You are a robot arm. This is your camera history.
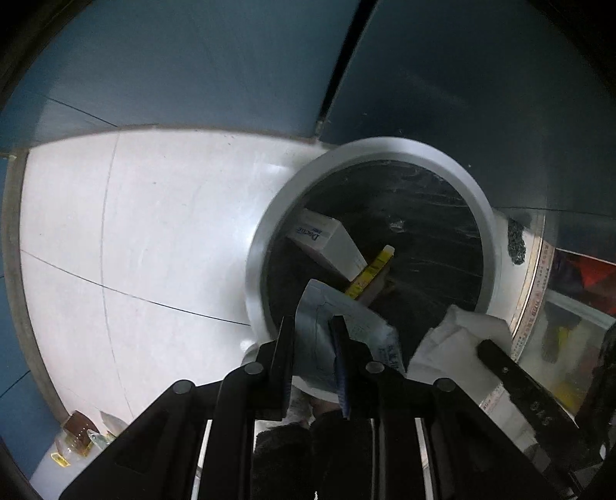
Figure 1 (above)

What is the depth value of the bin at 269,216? 18.4 centimeters
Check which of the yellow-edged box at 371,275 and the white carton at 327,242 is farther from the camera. The yellow-edged box
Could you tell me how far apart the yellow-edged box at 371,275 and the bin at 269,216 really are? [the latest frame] 14.1 centimeters
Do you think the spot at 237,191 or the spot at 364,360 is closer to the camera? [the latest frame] The spot at 364,360
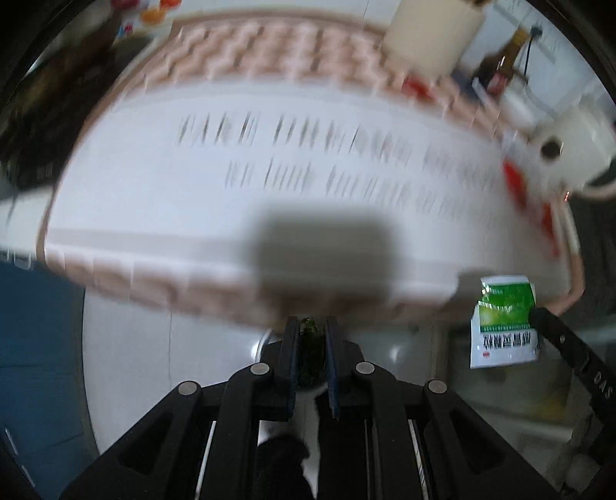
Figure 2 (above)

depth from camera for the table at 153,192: 19.8 centimeters
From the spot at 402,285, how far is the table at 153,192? 26.3 centimeters
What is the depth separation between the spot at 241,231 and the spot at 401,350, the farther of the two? 74.9 centimeters
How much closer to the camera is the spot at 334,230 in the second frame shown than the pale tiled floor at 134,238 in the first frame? 19.6 centimeters
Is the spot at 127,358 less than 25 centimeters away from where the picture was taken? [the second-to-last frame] Nope
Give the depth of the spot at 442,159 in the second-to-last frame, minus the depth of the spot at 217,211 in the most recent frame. -4.8 centimeters
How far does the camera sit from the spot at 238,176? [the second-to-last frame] 39.6 centimeters
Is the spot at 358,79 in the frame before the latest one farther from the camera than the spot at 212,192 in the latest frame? Nope
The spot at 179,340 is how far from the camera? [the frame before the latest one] 45.5 centimeters
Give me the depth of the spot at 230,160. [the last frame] 21.5 centimeters
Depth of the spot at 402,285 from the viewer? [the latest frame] 20.1 centimeters
